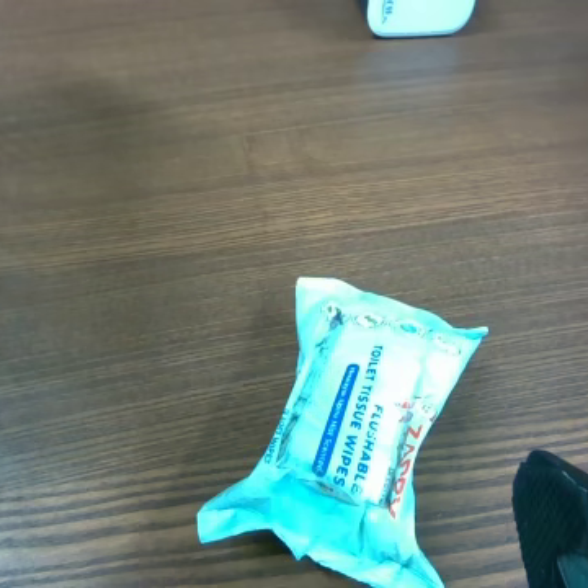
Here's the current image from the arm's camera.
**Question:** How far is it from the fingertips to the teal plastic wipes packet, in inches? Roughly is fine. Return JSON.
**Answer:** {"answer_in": 3}

